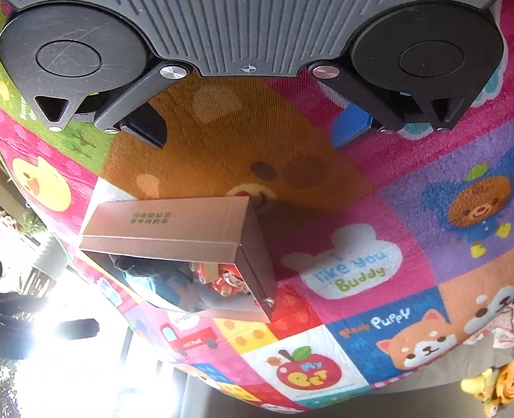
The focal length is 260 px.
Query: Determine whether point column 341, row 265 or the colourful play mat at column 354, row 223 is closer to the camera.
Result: The colourful play mat at column 354, row 223.
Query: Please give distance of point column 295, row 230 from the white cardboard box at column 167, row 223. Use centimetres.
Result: About 13.0 centimetres.
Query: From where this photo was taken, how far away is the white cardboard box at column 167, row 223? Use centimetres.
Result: About 23.3 centimetres.
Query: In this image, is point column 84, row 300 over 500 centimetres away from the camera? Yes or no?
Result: No.
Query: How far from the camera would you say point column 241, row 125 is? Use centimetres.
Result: About 17.8 centimetres.
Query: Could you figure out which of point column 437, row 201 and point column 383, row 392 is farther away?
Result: Point column 383, row 392.
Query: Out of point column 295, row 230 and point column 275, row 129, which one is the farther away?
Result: Point column 295, row 230.
